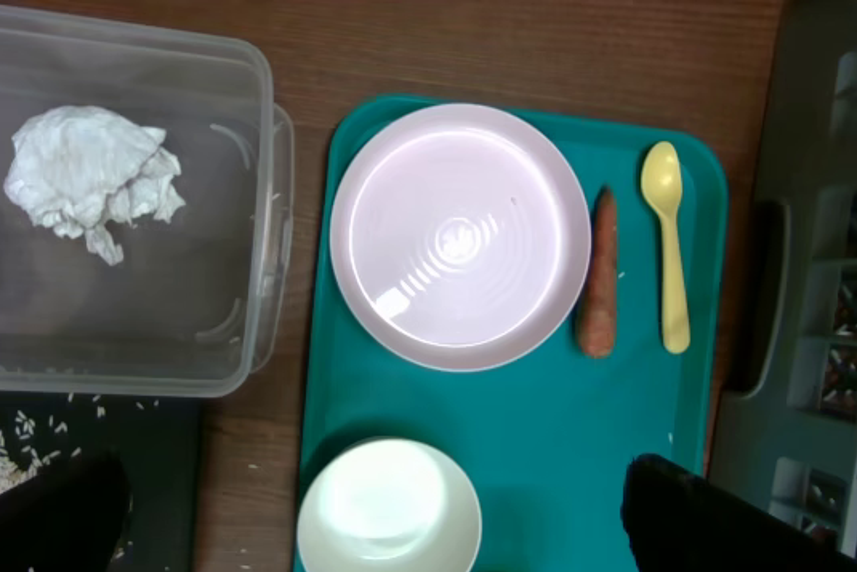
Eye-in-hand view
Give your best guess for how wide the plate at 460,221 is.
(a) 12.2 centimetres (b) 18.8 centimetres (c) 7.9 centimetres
b
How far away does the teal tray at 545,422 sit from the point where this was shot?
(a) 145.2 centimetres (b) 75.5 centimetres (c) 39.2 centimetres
c
